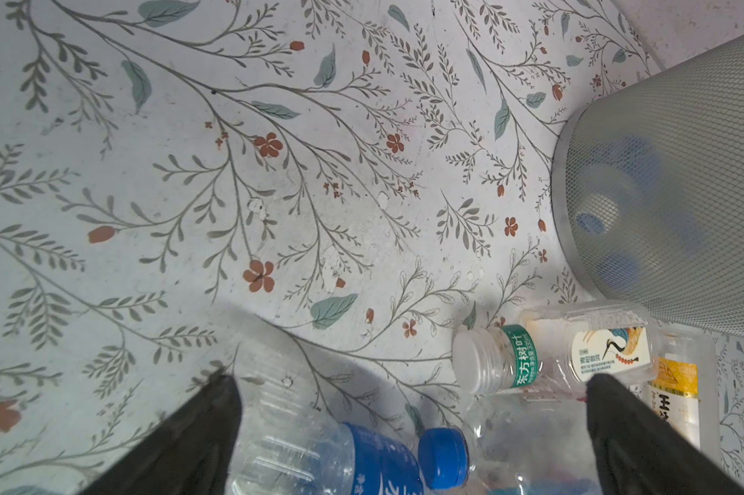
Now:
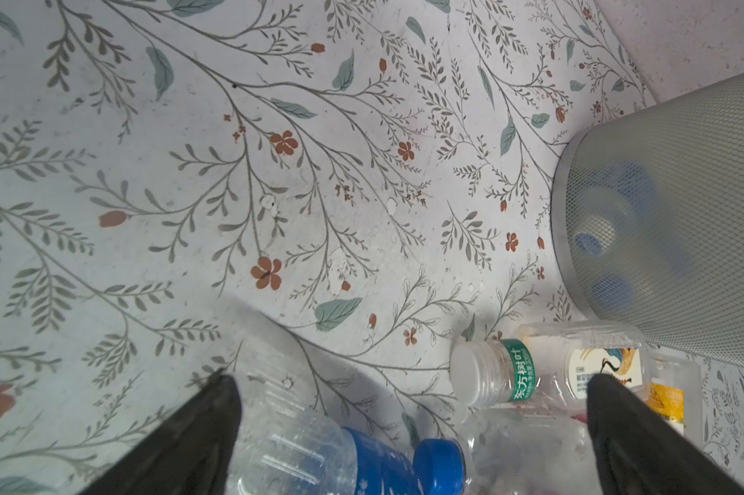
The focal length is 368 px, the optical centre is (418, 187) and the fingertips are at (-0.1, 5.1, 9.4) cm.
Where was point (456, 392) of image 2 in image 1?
[459, 380]
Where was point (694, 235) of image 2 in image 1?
[698, 208]
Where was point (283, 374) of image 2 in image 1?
[282, 373]
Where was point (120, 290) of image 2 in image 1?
[114, 303]
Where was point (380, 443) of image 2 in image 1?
[381, 436]
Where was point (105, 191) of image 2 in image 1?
[91, 208]
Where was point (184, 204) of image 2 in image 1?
[171, 214]
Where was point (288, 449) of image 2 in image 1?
[284, 449]
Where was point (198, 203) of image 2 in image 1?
[186, 212]
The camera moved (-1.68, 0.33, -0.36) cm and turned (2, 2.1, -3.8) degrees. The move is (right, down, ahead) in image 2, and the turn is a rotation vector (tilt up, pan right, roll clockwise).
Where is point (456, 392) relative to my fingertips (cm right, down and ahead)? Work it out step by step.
In image 1: (459, 380)
Lens distortion: small
Without the rotation = (459, 380) rotated by (-2, -2.1, 3.8) degrees = (433, 398)
Disparity in x = 433 − 456 = -23 px
Pixels from centre = 433 − 418 = 15 px
Depth = (focal length × move right − pixels from centre × move ahead) ÷ disparity = (368 × (-1.68) − 15 × (-0.36)) ÷ (-23) = (-618.24 − (-5.4)) ÷ (-23) = -612.84 ÷ (-23) = 26.6 cm
Right of the camera ≈ 2.8 cm
Down from the camera ≈ 13.9 cm
From the fingertips = (right, down, depth) − fingertips = (2.8, 13.9, 26.6) − (-0.1, 5.1, 9.4) = (2.9, 8.8, 17.2) cm
Between the fingers? no
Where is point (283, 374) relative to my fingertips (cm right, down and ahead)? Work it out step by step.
In image 1: (282, 373)
Lens distortion: small
Without the rotation = (282, 373) rotated by (-2, -2.1, 3.8) degrees = (251, 382)
Disparity in x = 251 − 283 = -32 px
Pixels from centre = 251 − 418 = -167 px
Depth = (focal length × move right − pixels from centre × move ahead) ÷ disparity = (368 × (-1.68) − (-167) × (-0.36)) ÷ (-32) = (-618.24 − 60.12) ÷ (-32) = -678.36 ÷ (-32) = 21.2 cm
Right of the camera ≈ -7.7 cm
Down from the camera ≈ 10.1 cm
From the fingertips = (right, down, depth) − fingertips = (-7.7, 10.1, 21.2) − (-0.1, 5.1, 9.4) = (-7.6, 5.0, 11.8) cm
Between the fingers? no
